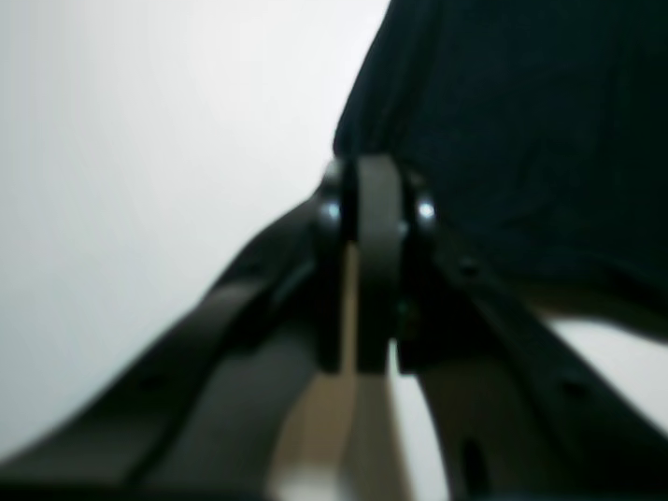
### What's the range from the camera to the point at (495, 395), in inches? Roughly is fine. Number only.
3

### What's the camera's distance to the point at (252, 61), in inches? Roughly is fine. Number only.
6

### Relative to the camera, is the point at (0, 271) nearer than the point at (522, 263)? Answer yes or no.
No.

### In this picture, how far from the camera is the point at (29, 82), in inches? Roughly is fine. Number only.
7

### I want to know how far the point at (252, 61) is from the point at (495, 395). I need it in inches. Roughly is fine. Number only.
5

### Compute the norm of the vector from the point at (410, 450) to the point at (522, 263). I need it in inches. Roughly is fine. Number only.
2

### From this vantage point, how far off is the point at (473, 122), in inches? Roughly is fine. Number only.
6

